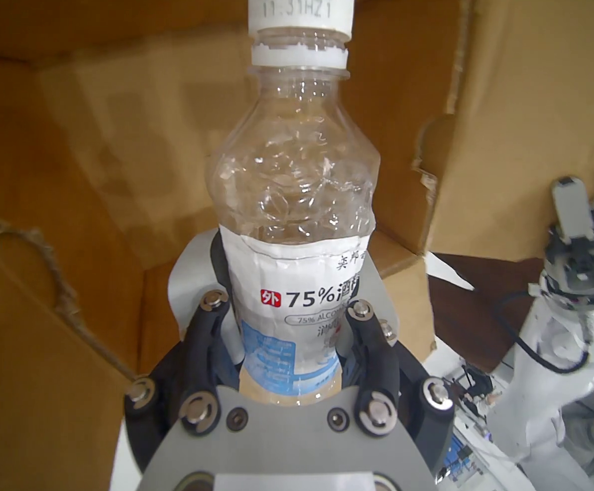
Of the bottle near column 295, row 225 and the box near column 80, row 136, the one with the larger depth is the box.
Of the spot at pixel column 504, row 300 and the spot at pixel column 432, row 142, the one with the larger depth is the spot at pixel column 504, row 300.
Of the spot at pixel column 534, row 208 and the spot at pixel column 200, row 395, the one with the larger depth is the spot at pixel column 534, row 208.
Of the spot at pixel column 158, row 409 and the spot at pixel column 390, row 250, the one with the larger depth is the spot at pixel column 390, row 250.
The camera's distance to the spot at pixel column 314, row 40 comes out to 7 cm.
In the real scene, the box near column 80, row 136 and the bottle near column 295, row 225 are separated by 24 cm, point to point.
